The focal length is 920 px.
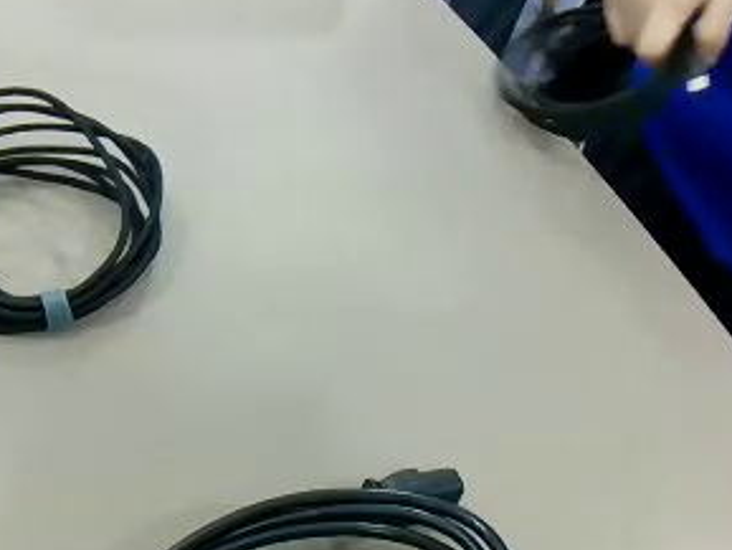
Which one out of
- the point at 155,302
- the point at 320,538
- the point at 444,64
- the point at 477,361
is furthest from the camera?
the point at 444,64

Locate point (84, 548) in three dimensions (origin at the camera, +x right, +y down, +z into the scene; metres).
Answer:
(-0.109, 0.105, 0.334)

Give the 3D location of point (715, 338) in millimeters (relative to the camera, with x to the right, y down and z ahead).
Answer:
(213, 35, 535)

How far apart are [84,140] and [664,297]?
0.357 metres

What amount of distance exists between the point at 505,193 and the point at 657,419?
0.178 m

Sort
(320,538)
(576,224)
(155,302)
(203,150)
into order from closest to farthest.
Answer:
(320,538) → (155,302) → (203,150) → (576,224)

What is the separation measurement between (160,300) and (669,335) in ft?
0.962

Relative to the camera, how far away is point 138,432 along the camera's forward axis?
14.95 inches

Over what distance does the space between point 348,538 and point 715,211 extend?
1.563ft

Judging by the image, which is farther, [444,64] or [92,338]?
[444,64]

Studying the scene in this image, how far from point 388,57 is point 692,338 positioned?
0.295 metres

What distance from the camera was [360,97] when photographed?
611 mm

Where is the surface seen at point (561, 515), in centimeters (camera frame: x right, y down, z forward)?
(9.1, 10.9, 40.9)

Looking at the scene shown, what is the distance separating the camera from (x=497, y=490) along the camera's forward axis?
41.0 centimetres

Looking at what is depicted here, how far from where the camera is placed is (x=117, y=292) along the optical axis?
413 mm

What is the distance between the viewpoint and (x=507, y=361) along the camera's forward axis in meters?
0.472

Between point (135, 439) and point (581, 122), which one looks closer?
point (135, 439)

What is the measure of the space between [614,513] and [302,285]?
192 mm

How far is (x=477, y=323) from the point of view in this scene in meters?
0.486

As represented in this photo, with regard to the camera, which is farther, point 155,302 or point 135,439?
point 155,302

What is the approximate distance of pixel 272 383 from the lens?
41.8cm

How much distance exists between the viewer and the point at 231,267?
46.5cm

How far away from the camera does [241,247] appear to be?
0.477m
